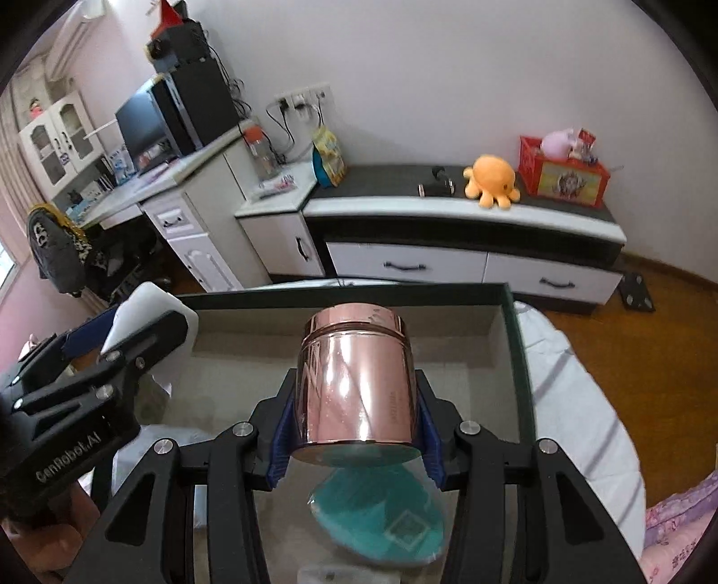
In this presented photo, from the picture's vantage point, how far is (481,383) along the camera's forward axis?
0.16 metres

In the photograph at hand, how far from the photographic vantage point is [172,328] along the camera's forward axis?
0.369ft

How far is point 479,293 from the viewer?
15.2 centimetres

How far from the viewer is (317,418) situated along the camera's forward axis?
7.9 cm

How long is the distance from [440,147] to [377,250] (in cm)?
50.5

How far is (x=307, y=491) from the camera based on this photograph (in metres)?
0.14

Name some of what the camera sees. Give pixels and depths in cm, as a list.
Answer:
- teal oval packet [382,517]: 9.9 cm
- white cloth [579,404]: 13.2 cm
- shiny rose-gold jar [357,382]: 8.4 cm

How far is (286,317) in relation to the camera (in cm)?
19.3

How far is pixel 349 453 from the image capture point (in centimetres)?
8.1

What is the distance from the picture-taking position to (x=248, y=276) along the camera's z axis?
114.4 cm

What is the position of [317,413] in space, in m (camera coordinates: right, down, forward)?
(-0.011, 0.032, 0.080)

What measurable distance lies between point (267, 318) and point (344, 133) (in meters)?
1.07

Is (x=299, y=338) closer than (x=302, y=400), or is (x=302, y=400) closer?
(x=302, y=400)

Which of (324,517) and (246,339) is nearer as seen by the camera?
(324,517)

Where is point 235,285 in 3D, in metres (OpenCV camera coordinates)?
(-0.512, -0.097, 1.119)

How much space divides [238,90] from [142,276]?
1.28 metres

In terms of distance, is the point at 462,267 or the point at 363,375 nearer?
the point at 363,375

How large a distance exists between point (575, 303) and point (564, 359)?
1005 mm
